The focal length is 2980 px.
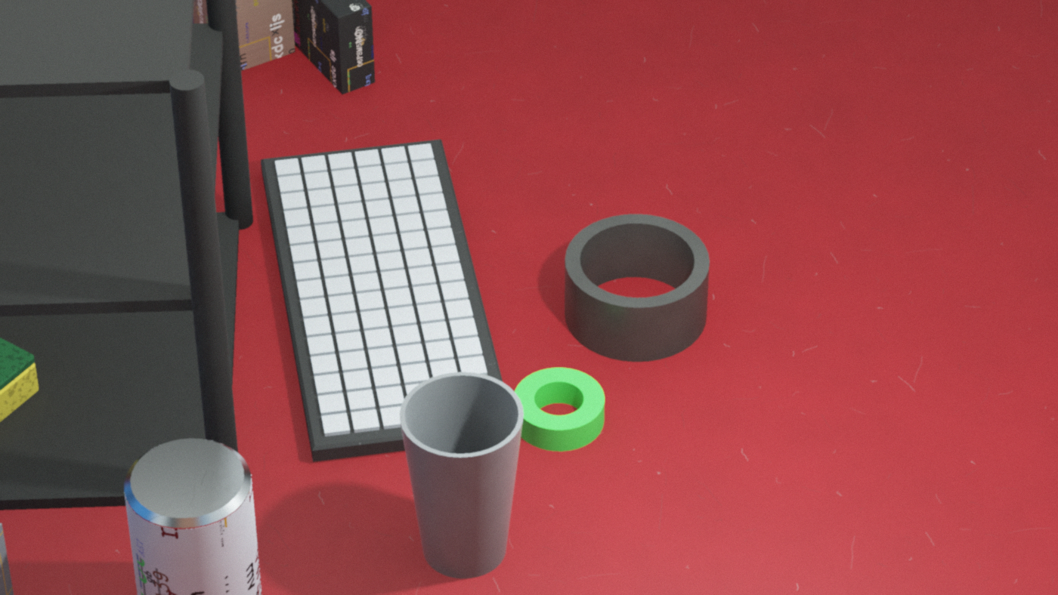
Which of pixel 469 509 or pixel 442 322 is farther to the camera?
pixel 442 322

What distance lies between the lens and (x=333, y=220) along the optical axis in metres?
2.057

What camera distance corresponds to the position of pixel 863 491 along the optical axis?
188.1 cm

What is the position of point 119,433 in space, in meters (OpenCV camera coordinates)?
(-0.262, 0.087, 1.909)

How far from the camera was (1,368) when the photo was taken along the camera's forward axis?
6.265 ft

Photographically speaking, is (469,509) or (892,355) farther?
(892,355)

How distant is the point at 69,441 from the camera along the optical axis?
1903 millimetres

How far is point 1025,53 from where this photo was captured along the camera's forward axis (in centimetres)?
222.9

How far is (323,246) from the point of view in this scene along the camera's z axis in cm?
203.5

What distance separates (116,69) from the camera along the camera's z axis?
1.663 metres

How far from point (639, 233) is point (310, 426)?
270mm

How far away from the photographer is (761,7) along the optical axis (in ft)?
7.459

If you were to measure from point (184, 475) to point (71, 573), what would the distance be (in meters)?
0.139

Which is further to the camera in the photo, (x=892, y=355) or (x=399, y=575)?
(x=892, y=355)

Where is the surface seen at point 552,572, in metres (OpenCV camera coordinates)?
(0.015, 0.169, 1.828)

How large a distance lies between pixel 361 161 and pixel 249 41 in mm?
159

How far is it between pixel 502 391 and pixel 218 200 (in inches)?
15.43
